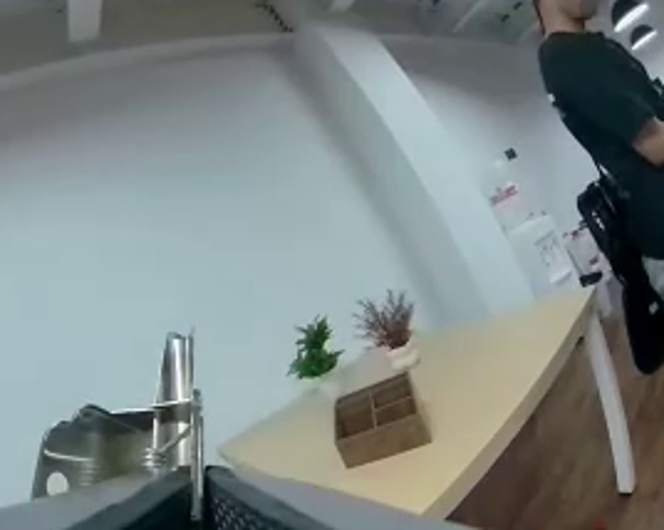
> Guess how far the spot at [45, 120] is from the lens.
50.5 in
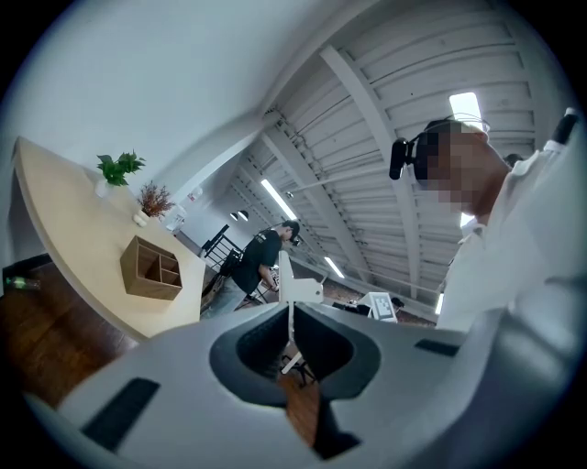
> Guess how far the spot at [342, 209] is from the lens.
112.1 in
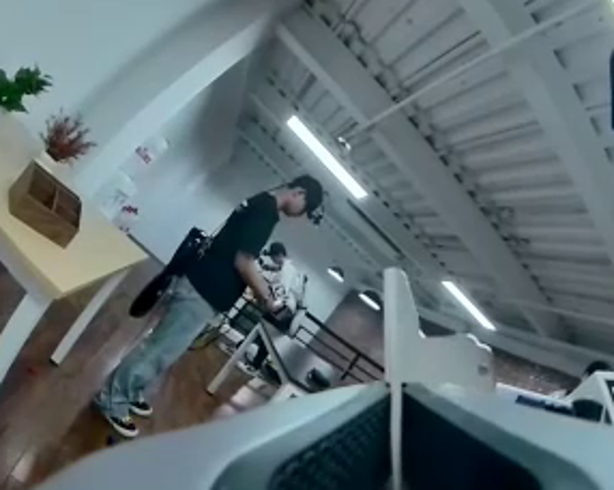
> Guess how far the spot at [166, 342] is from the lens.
58.6 in
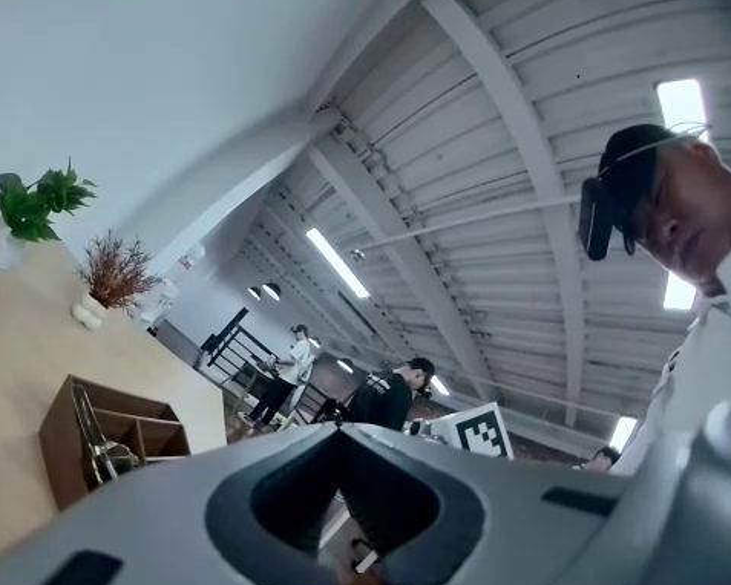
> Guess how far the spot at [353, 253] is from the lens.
102.5 in
